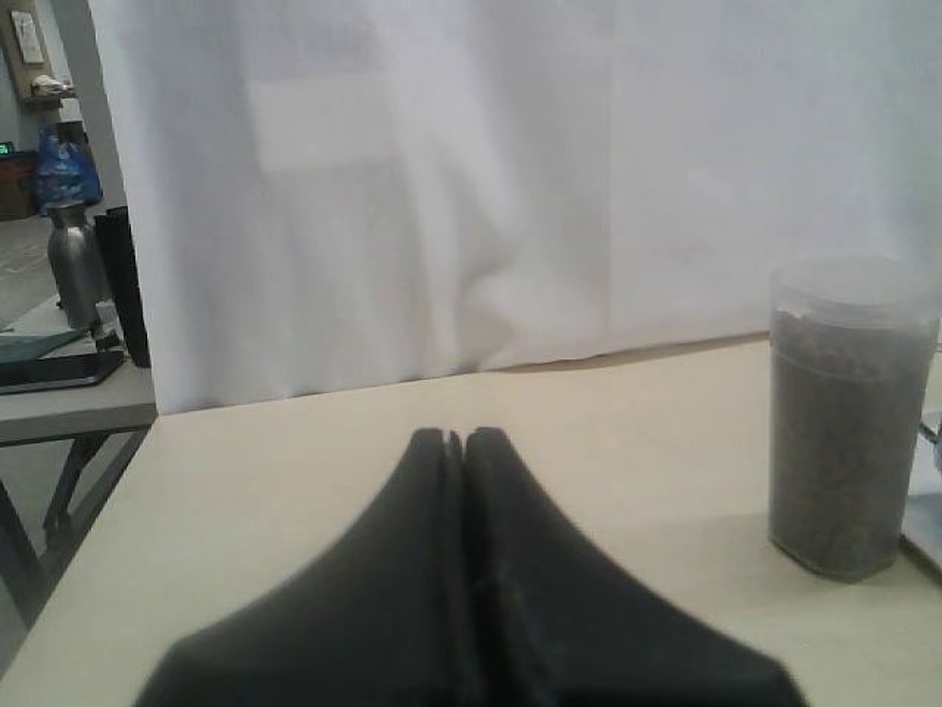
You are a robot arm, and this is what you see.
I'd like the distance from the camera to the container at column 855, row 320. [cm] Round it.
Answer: That's 38 centimeters.
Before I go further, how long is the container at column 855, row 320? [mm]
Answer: Around 189 millimeters long.
